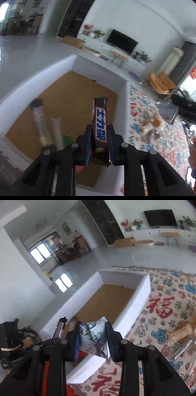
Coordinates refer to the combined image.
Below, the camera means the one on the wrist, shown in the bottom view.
(1) What distance is the box at <138, 304> from the camera at? Roughly is fine. Tell me briefly.
Solution: Close to 31 centimetres.
(2) distance from the spot at pixel <140, 341> to the box at <138, 304>? Roughly is fine. Tell me briefly.
Solution: Straight line: 13 centimetres.
(3) So is the spot at pixel <17, 277> further from the camera than 93 centimetres, would you say?
Solution: yes
(4) Range to the spot at pixel <66, 244>? Roughly is fine. Tell me briefly.
Solution: 439 centimetres.
(5) Between the spot at pixel <48, 302> and the spot at pixel <127, 281>, which is further from where the shot was taken? Tell me briefly.
Solution: The spot at pixel <48, 302>, by depth.
(6) Which is farther away in this picture, the spot at pixel <140, 341> or the spot at pixel <36, 294>? Tell me briefly.
Solution: That's the spot at pixel <36, 294>.
